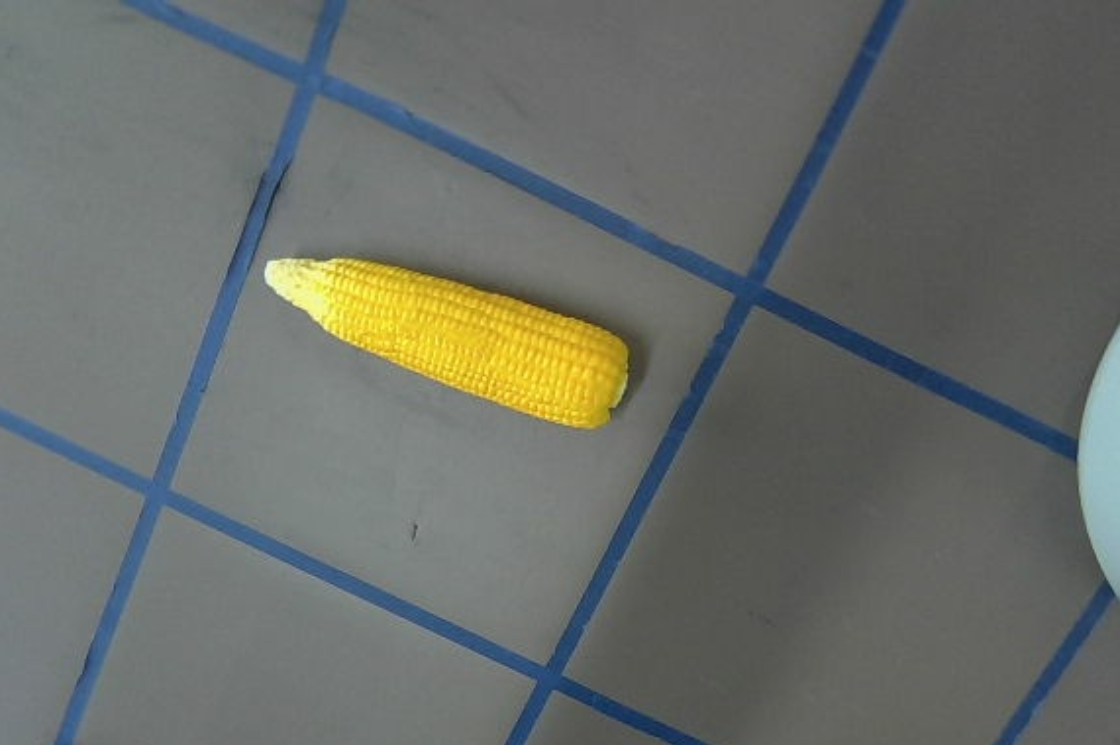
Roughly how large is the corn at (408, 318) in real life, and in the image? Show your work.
Real size ≈ 18.3 cm
Endpoints: (266, 271), (621, 389)
Size in the image = √((621 - 266)² + (389 - 271)²) = 374 px
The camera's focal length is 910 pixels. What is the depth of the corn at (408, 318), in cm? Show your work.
Distance = focal length · real size / size in the image = 910 · 18.3 / 374 = 44.5 cm
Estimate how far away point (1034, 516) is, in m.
0.469
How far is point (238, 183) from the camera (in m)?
0.459
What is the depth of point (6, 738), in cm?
54.5
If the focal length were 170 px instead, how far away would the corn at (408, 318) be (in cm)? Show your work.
Distance = focal length · real size / size in the image = 170 · 18.3 / 374 = 8.3 cm
